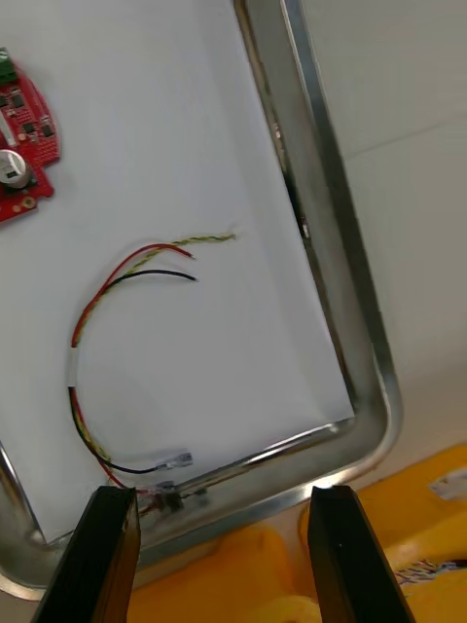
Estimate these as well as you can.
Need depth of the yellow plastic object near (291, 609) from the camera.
The camera is 20.0 cm from the yellow plastic object near (291, 609).
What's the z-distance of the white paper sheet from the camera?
Approximately 21.1 cm.
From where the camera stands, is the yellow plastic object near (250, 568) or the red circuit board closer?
Going with the red circuit board.
